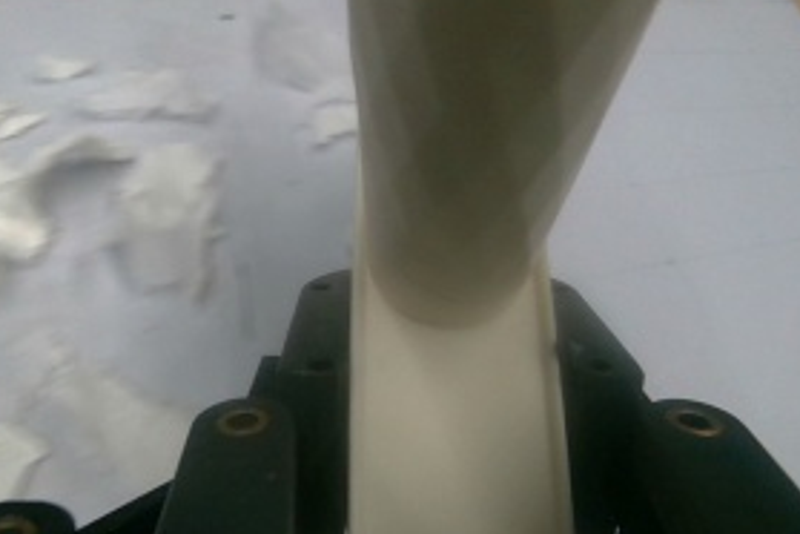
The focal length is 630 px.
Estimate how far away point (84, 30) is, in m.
0.178
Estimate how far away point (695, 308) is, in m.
0.196
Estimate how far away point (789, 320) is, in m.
0.206
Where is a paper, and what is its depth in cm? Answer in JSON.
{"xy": [170, 193], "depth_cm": 16.1}
